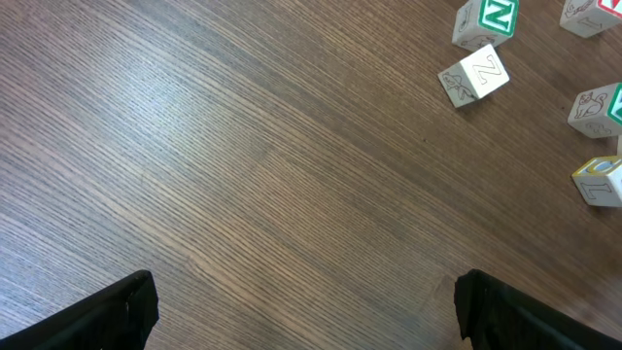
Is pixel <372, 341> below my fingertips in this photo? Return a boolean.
True
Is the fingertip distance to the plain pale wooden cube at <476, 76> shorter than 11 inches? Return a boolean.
True
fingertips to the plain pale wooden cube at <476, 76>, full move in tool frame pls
4.6 inches right, then 1.5 inches up, then 6.4 inches forward
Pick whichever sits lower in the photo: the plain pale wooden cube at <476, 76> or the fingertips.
The fingertips
